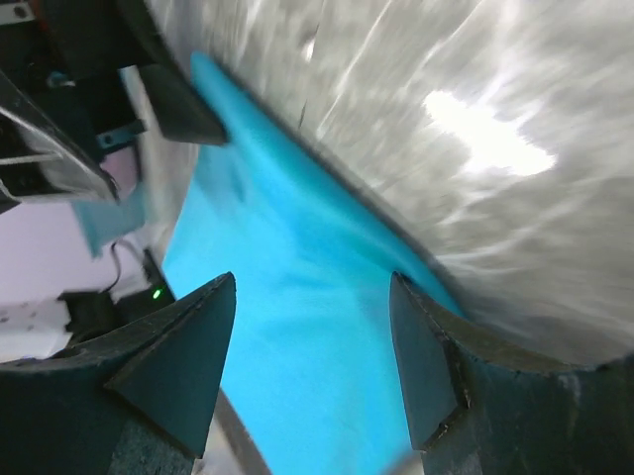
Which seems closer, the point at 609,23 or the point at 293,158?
the point at 609,23

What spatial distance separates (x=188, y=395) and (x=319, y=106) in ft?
0.410

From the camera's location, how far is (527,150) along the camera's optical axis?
10.3 cm

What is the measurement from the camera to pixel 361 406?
0.187 meters

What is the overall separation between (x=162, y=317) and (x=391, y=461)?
0.448 feet

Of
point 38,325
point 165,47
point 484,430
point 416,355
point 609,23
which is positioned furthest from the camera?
point 38,325

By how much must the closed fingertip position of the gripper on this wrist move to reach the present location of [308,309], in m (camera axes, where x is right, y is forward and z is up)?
(-0.003, 0.059, -0.021)

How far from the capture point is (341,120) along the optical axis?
0.528 feet

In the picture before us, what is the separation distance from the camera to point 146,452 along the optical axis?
3.08 inches

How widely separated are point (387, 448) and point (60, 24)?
29.2 centimetres

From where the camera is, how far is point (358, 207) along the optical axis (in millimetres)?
163

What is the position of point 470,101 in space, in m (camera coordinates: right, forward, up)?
(0.042, 0.113, 0.039)

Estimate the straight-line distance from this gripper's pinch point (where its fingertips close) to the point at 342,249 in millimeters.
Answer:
30

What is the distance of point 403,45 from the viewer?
0.413ft

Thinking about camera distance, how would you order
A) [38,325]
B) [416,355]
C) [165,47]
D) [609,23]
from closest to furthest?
1. [609,23]
2. [416,355]
3. [165,47]
4. [38,325]

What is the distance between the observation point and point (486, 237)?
12.1 centimetres

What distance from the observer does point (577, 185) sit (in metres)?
0.096

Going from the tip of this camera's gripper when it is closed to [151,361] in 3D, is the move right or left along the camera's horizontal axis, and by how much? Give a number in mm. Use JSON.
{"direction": "left", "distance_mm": 30}

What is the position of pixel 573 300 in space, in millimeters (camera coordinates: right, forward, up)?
(67, 105, -18)

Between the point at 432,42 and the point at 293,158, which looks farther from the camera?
the point at 293,158

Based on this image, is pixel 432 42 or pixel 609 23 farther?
pixel 432 42

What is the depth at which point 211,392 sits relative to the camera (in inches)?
4.71

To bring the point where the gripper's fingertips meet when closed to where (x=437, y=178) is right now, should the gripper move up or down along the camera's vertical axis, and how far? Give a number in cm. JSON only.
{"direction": "up", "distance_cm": 3.7}

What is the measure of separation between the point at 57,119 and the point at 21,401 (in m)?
0.241

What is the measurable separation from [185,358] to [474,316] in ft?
0.308

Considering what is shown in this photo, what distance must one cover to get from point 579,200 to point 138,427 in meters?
0.111

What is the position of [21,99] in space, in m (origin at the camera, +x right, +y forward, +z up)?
(-0.148, 0.188, 0.066)
